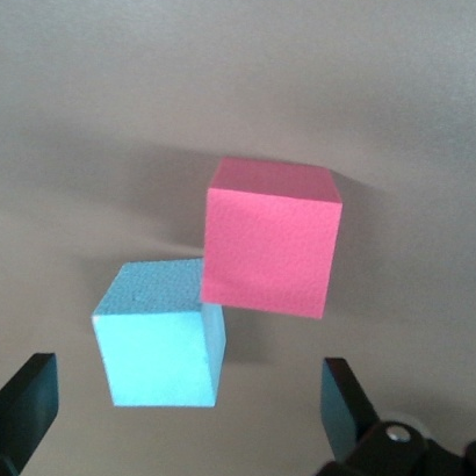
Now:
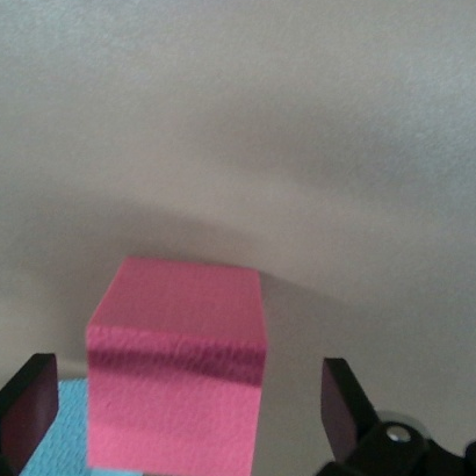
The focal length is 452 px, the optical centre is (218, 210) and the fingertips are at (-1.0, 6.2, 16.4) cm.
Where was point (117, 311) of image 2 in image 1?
[226, 182]
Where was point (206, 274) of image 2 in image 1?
[289, 169]
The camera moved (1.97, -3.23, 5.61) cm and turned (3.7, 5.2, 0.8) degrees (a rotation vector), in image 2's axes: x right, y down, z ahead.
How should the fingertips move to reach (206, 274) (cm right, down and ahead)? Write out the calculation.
Match in image 1: (289, 169)
Lens distortion: small
With the camera's turn undone = (289, 169) rotated by (-3.7, -5.2, -0.8) degrees = (247, 198)
Shift in y = 198 − 274 = -76 px
Pixels from centre = 198 − 210 = -12 px
Depth = (focal length × move down − pixels from centre × move ahead) / shift = (452 × (-3.23) − (-12) × 5.61) / (-76) = (-1459.96 − (-67.32)) / (-76) = -1392.64 / (-76) = 18.3 cm
Right of the camera = (x − centre x) × depth / focal length = (206 − 218) × 18.3 / 452 = -0.5 cm
Down from the camera = (y − centre y) × depth / focal length = (274 − 210) × 18.3 / 452 = 2.6 cm
Offset = (right, down, depth) − fingertips = (-0.5, 2.6, 18.3) − (-1.0, 6.2, 16.4) = (0.5, -3.6, 1.9) cm
Is that point where the fingertips would close? no
